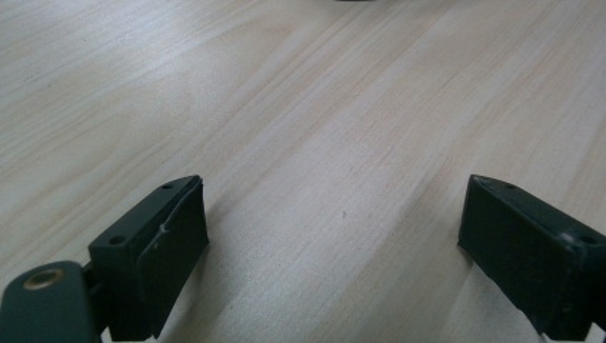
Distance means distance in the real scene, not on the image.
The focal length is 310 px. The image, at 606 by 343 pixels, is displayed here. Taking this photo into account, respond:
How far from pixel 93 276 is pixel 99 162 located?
0.10 m

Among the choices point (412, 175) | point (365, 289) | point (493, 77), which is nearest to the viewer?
point (365, 289)

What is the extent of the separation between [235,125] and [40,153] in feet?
0.31

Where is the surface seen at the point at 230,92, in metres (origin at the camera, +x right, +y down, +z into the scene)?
(-0.038, -0.042, 0.165)

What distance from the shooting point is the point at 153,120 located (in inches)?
6.16

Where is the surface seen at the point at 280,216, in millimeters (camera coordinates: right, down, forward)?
(-9, 19, 132)

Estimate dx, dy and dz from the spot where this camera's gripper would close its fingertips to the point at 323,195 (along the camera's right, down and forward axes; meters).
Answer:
(-0.001, 0.004, 0.024)

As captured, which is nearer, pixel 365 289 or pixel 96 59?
pixel 365 289

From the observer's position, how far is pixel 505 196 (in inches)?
3.21

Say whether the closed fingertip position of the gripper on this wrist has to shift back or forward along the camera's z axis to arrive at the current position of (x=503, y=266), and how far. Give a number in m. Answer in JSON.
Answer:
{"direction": "back", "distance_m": 0.031}

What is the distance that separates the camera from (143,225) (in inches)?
2.74

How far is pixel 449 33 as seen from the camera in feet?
0.62

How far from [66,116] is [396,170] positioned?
168 millimetres

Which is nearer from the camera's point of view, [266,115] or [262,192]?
[262,192]

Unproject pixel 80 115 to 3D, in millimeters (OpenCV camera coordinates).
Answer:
(-114, -29, 158)

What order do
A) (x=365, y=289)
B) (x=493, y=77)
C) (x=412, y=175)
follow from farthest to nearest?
(x=493, y=77)
(x=412, y=175)
(x=365, y=289)

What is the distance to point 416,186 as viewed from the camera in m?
0.14

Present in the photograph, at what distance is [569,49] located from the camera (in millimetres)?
182

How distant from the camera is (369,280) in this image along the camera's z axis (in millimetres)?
120

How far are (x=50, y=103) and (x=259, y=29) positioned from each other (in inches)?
4.78

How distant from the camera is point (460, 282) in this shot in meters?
0.12

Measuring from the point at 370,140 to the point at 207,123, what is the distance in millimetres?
81

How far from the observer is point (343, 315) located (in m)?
0.11

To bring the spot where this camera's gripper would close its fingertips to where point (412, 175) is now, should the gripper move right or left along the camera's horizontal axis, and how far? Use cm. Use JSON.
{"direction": "right", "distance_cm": 4.0}

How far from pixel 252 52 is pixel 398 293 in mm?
147

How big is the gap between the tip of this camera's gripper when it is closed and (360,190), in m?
0.03

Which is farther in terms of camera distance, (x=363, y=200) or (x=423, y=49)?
(x=423, y=49)
